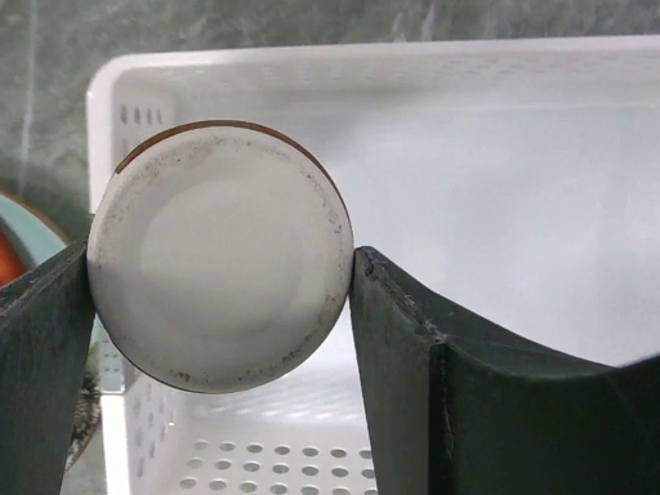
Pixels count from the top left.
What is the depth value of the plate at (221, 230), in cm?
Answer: 13.0 centimeters.
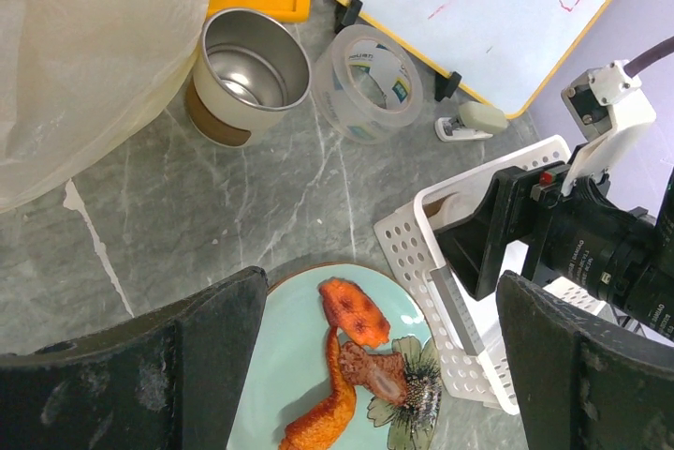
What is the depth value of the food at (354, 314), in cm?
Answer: 33.8 centimeters.
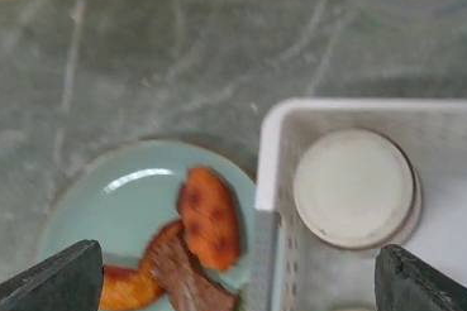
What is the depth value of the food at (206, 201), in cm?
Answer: 38.1 centimeters.
